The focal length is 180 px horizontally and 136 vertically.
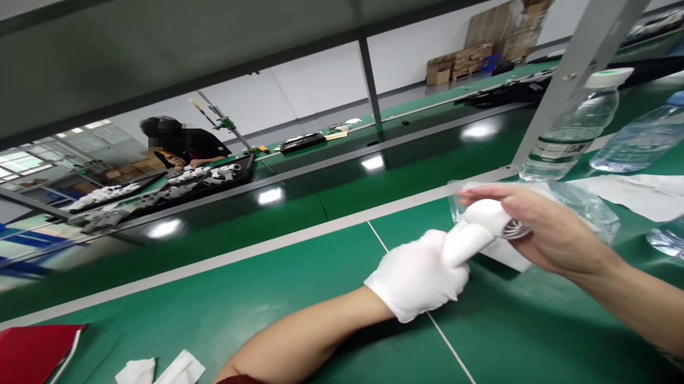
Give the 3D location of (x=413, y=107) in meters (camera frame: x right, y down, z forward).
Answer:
(0.531, -0.834, 1.324)

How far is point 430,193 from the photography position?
0.425 meters

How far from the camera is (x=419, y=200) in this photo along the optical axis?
1.344 ft

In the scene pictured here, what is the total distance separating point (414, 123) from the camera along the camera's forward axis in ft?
3.284

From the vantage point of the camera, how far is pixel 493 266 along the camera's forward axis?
25.9cm

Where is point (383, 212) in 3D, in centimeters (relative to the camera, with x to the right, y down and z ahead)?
(9.5, 6.2, 40.6)

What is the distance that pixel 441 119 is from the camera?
0.977 m

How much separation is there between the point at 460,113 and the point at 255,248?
4.297 feet

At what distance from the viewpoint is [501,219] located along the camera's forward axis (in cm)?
16.9

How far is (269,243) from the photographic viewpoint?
384 mm

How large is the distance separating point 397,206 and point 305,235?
8.93 inches

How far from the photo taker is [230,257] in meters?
0.371

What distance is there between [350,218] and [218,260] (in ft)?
1.011

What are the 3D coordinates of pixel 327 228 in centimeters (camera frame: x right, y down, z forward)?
(-3.2, 10.9, 39.4)

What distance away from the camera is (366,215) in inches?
16.15
